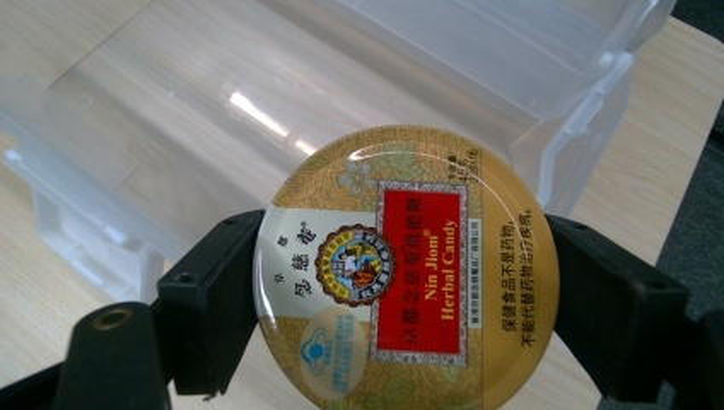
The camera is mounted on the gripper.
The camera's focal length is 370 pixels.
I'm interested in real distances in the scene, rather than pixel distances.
Prompt: I'd like to know the distance between the point at (620, 224) and the point at (217, 96).
Response: 298 millimetres.

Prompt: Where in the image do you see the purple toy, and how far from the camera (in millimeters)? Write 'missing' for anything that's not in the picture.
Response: missing

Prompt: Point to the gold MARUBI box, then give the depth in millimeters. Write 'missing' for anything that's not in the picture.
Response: missing

Prompt: I'm trying to figure out if the point at (439, 152) or the point at (120, 284) is closer to the camera. Which?
Response: The point at (439, 152).

Prompt: Point to a Nin Jiom herbal candy tin. Write 'missing' for anything that's not in the picture.
Response: (407, 267)

